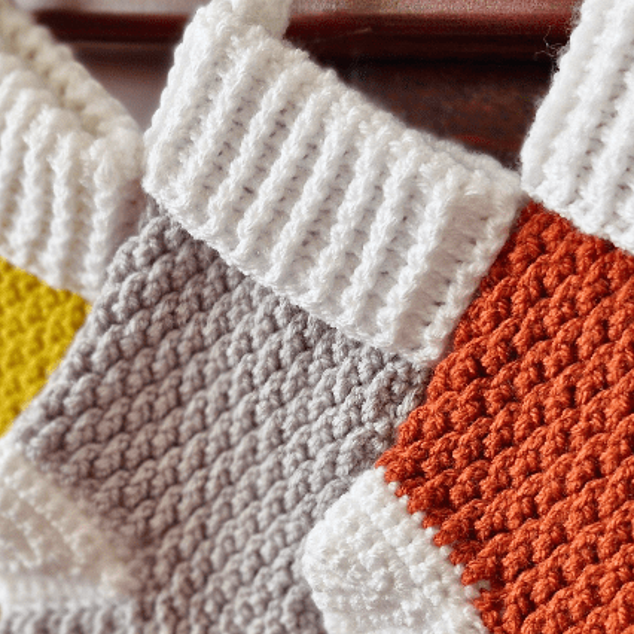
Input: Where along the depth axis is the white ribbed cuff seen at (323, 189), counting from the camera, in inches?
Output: 25.6
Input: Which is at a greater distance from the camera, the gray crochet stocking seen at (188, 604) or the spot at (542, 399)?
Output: gray crochet stocking seen at (188, 604)
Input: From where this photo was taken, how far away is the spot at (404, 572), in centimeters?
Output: 65.5
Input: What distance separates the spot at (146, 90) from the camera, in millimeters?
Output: 787
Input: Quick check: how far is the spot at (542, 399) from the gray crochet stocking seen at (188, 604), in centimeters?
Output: 17.8
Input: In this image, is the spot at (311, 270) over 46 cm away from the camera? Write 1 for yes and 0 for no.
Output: 1
